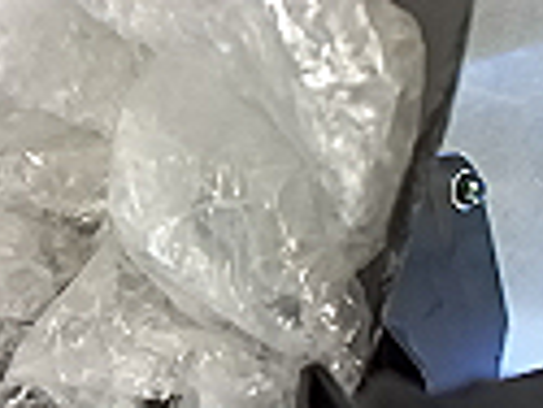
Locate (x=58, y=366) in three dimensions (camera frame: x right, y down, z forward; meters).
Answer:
(-0.076, 0.058, 0.137)

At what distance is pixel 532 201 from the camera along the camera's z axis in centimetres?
117.9

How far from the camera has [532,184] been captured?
46.30 inches

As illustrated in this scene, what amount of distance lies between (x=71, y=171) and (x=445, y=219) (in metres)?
0.491

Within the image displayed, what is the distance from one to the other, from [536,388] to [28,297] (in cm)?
16.9

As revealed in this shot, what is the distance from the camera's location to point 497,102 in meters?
1.083

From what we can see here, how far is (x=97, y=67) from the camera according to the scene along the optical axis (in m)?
0.138

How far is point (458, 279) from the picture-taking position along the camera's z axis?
0.537 m

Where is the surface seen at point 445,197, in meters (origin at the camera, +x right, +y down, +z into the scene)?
(0.231, -0.009, 0.535)

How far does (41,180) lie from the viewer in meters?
0.155

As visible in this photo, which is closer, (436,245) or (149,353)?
(149,353)

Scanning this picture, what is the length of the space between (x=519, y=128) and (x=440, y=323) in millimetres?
867

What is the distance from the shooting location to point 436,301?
0.513m

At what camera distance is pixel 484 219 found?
0.568m

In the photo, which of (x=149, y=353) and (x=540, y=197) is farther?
(x=540, y=197)

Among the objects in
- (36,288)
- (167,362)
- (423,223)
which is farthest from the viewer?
(423,223)

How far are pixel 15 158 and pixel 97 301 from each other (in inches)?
2.73

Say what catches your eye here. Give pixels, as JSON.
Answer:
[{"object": "trash bag", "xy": [219, 197]}]
